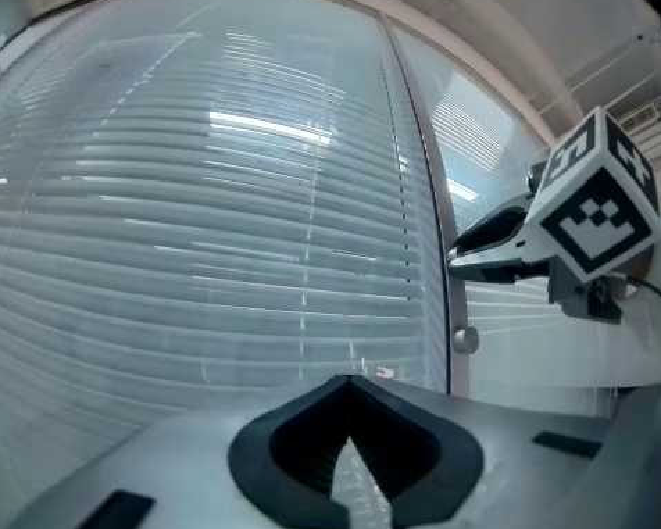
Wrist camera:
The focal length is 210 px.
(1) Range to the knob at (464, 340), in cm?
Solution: Around 19.2 centimetres.
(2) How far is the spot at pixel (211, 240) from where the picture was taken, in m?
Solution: Estimated at 0.177 metres.
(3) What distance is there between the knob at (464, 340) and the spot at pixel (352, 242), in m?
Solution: About 0.164 metres apart.
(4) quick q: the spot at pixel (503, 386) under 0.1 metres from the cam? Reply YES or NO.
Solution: NO.
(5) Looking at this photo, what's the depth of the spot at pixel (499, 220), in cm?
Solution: It's roughly 18.4 centimetres from the lens.
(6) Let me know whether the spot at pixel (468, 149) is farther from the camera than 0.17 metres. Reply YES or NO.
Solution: YES.
